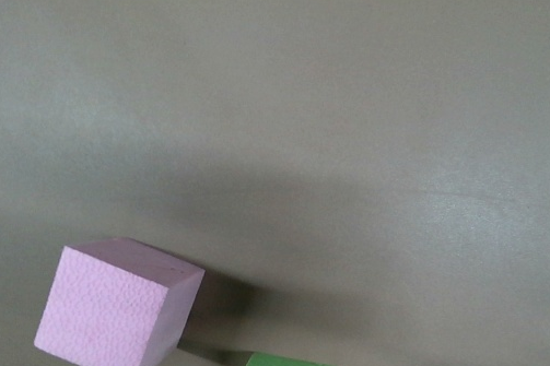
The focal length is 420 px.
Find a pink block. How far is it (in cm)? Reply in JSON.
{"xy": [123, 295], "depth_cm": 22.3}
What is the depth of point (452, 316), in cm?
27.7
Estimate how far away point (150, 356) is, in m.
0.24
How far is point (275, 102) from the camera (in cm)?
26.9
